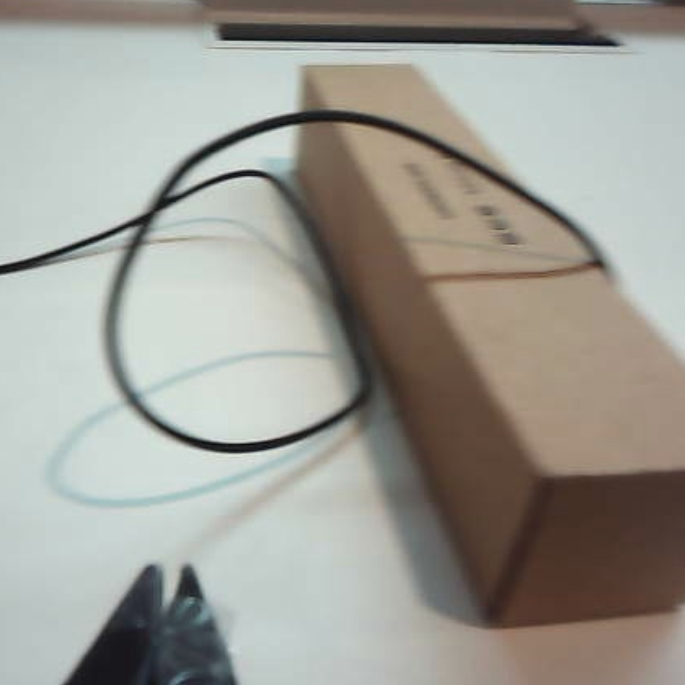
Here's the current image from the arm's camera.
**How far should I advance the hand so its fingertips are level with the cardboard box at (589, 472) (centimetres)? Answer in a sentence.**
In the pointing direction, the distance still to close between the jaws and the cardboard box at (589, 472) is 7.8cm.

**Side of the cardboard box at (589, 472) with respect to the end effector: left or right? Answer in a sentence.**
With the gripper as reference, the cardboard box at (589, 472) sits to the right.

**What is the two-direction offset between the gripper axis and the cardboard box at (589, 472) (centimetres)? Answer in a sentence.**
The sideways and vertical offset from the gripper's axis to the cardboard box at (589, 472) is 9.6cm to the right and 5.0cm down.

